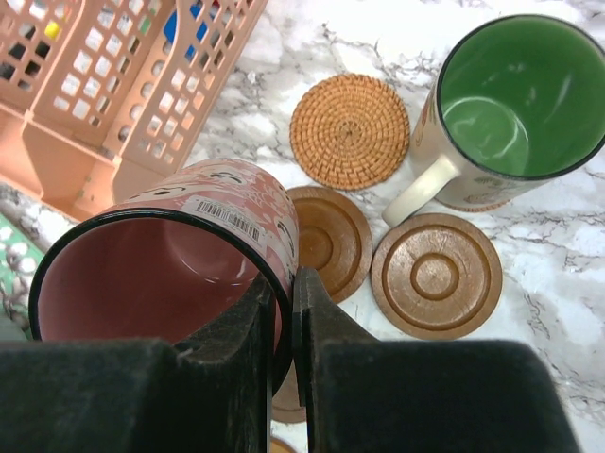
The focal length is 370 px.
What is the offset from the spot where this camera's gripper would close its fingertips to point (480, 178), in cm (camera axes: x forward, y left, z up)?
(7.6, -11.4, 4.8)

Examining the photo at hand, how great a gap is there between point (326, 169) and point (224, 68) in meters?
0.135

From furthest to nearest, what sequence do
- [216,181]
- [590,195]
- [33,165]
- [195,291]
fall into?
[590,195]
[33,165]
[195,291]
[216,181]

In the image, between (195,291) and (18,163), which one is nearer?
(195,291)

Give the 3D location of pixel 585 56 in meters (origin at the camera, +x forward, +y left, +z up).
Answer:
(0.219, -0.167, 0.102)

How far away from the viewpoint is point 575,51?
0.222 m

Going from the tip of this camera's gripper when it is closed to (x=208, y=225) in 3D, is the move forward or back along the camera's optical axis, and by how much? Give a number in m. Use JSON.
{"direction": "back", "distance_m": 0.041}

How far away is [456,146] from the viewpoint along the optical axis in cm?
21.7

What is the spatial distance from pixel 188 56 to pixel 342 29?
14.5 centimetres

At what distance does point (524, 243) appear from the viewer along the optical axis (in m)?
0.320

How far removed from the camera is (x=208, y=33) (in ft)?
0.968

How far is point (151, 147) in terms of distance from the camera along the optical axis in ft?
0.967

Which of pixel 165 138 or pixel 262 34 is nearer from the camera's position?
pixel 165 138

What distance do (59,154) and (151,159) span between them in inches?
3.40

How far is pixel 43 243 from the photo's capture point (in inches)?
14.26

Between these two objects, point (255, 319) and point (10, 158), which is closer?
point (255, 319)

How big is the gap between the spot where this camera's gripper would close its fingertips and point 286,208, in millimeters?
33

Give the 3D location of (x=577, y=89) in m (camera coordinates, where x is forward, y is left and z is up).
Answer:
(0.232, -0.173, 0.088)

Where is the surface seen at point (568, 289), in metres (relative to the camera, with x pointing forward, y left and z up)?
(0.315, -0.226, -0.052)

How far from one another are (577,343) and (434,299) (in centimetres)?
12.5

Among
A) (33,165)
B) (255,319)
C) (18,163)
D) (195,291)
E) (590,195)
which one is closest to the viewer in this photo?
(255,319)

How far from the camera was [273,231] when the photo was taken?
0.133 m

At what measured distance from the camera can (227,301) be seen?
186 millimetres

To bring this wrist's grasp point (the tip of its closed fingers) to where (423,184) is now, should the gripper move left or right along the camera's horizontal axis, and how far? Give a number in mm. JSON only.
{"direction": "right", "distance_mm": 81}

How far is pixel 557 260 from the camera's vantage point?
317mm

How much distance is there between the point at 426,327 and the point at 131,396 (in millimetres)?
318

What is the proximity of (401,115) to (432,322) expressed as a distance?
18.3 centimetres
